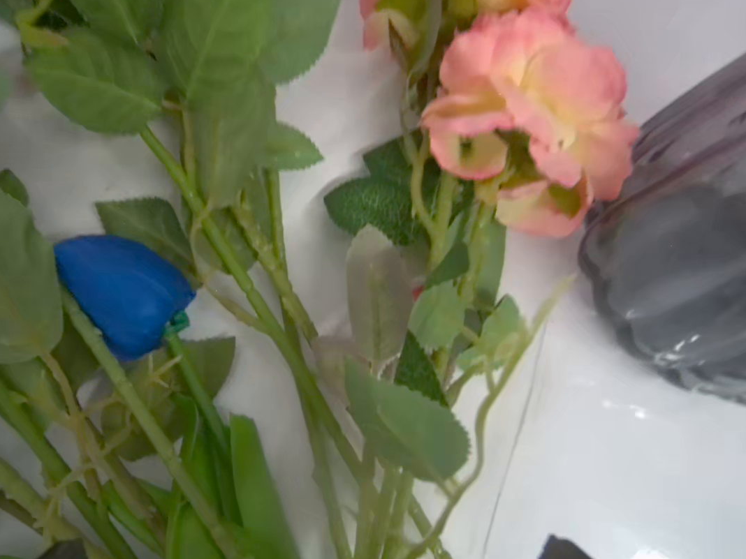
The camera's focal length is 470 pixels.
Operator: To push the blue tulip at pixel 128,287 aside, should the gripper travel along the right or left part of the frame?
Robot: left
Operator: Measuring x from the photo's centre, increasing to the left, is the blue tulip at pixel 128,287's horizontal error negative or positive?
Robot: positive
